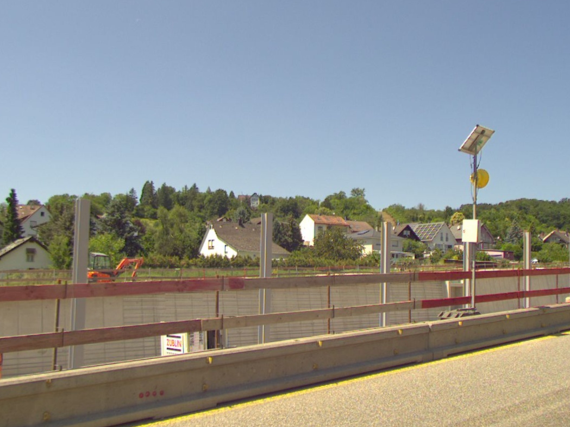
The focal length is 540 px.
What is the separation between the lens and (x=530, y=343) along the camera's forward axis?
29.1 ft

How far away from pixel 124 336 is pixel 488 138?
28.2m

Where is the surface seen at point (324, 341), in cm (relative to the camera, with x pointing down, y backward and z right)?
(1015, -4392, 318)

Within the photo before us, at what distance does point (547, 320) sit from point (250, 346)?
3075 centimetres

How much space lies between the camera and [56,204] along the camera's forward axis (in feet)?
260

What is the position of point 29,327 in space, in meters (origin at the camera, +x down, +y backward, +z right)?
(6.19, -29.72, -14.39)

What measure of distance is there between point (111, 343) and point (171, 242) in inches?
1731

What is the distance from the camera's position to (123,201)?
7816 cm

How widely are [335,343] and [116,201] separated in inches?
1957

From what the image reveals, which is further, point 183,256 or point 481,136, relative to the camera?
point 183,256

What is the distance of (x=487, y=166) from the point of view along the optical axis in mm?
10187

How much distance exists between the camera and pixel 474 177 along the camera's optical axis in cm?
1011

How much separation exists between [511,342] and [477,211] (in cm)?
236

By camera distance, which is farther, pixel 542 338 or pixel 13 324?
pixel 13 324

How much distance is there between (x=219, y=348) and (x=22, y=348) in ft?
36.1

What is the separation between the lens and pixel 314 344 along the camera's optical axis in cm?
4246

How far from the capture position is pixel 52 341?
30.4 metres

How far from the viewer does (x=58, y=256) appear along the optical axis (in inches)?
2270

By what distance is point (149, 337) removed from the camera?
34140mm

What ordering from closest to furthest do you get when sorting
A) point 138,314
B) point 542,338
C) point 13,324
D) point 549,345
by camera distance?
point 549,345
point 542,338
point 13,324
point 138,314

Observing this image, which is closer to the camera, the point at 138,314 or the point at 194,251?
the point at 138,314

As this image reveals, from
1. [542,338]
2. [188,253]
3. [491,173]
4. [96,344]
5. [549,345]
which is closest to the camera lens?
[549,345]

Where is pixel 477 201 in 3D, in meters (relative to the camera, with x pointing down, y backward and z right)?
(-0.21, -9.98, 3.51)
